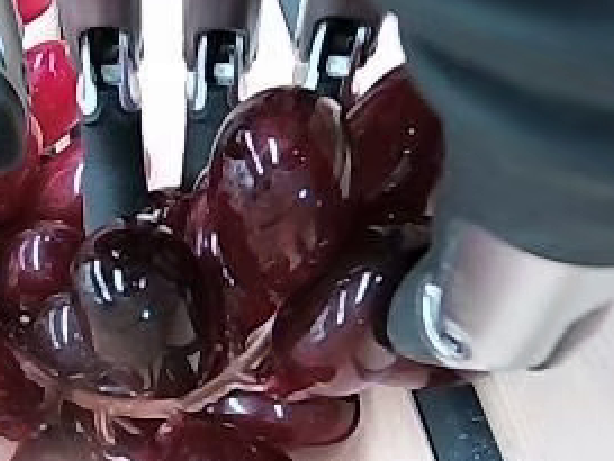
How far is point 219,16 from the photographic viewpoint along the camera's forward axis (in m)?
0.147

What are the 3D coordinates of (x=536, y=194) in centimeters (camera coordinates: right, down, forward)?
(2.0, -0.3, 6.8)

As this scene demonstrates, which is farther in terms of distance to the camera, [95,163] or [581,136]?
[95,163]

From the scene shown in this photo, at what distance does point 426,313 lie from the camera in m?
0.091

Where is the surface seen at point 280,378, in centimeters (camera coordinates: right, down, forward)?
(-0.4, 2.3, 11.0)

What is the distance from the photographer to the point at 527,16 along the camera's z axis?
0.190 ft

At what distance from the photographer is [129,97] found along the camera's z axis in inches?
5.89

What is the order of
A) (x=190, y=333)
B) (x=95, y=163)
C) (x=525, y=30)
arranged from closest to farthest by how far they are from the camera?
(x=525, y=30)
(x=190, y=333)
(x=95, y=163)

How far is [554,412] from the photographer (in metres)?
0.117

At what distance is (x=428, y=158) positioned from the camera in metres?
0.114

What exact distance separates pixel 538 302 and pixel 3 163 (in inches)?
3.05

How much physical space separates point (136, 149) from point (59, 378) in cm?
5.4

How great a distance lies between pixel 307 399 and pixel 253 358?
1.2 centimetres

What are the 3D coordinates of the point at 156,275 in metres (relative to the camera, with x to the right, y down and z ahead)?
(-0.022, 0.006, 0.099)

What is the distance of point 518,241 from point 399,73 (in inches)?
1.96

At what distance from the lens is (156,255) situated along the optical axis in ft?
0.330

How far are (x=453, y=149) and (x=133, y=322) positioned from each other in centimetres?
5.1

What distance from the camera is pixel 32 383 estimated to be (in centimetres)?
10.9

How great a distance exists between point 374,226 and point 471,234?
33mm

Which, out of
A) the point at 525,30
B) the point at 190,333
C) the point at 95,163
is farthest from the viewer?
the point at 95,163

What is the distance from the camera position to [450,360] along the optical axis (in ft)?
0.307

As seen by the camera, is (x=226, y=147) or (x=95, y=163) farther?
(x=95, y=163)

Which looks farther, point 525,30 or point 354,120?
point 354,120
